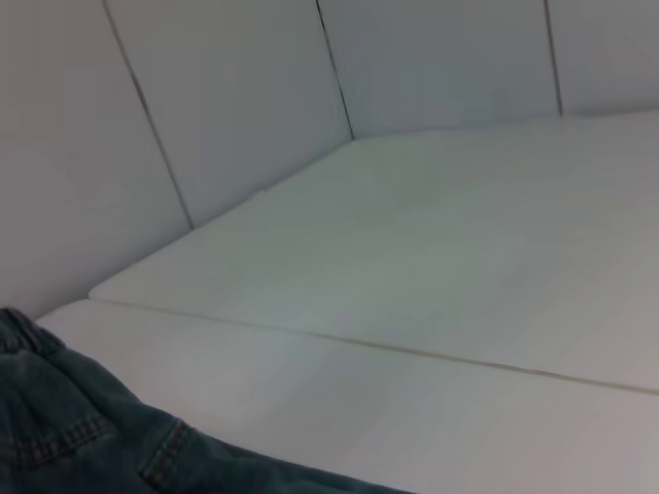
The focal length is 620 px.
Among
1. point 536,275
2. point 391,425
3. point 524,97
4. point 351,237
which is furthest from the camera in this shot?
point 524,97

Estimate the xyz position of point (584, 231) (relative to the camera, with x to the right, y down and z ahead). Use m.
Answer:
(0.218, -0.015, 0.551)

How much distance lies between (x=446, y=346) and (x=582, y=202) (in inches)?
10.25

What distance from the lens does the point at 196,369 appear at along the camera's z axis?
51.0 cm

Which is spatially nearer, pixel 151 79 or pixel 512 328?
pixel 512 328

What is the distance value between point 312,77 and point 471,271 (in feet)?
2.013

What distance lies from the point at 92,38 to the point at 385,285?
49.2cm

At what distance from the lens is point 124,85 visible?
0.802 m

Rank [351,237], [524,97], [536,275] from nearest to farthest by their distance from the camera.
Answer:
1. [536,275]
2. [351,237]
3. [524,97]

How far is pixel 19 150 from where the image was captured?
28.08 inches

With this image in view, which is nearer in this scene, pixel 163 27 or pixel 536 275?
pixel 536 275

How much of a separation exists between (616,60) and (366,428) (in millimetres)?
651

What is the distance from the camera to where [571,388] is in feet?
1.193

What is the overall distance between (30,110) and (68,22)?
117mm

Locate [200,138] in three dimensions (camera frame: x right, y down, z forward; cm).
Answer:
(-19.4, -15.7, 89.3)

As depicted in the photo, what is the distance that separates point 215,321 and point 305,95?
0.559 meters

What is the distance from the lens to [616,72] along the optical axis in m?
0.816

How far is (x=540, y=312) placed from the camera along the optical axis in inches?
17.70

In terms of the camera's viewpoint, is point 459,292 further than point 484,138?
No

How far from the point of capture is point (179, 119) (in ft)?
2.842

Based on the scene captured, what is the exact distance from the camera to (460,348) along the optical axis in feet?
1.421

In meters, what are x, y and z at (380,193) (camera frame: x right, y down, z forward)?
(0.058, -0.071, 0.812)

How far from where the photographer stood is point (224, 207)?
93.3cm
